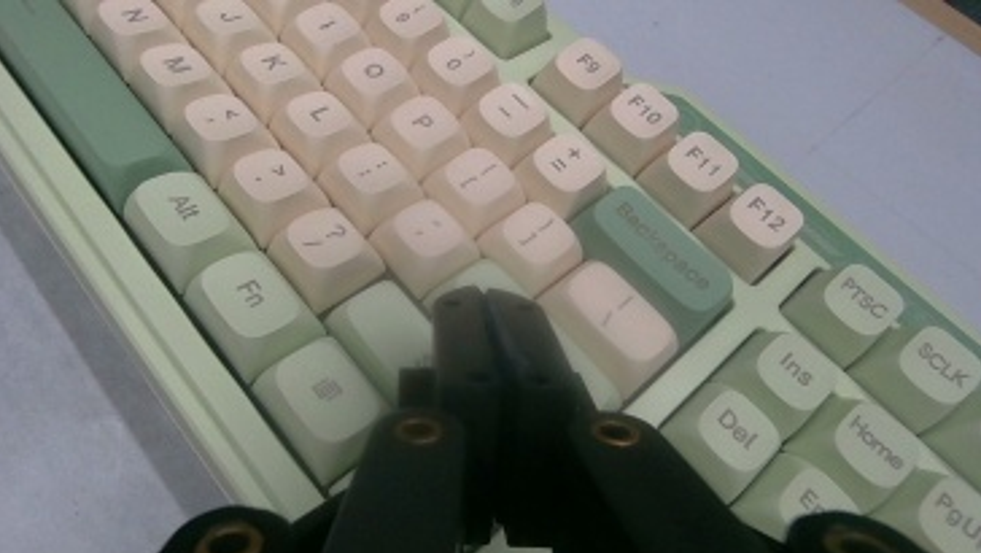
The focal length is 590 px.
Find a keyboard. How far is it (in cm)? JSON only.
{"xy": [292, 163], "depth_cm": 12.4}
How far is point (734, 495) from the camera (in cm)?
11.1
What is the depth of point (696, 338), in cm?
12.6
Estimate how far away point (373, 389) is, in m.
0.104
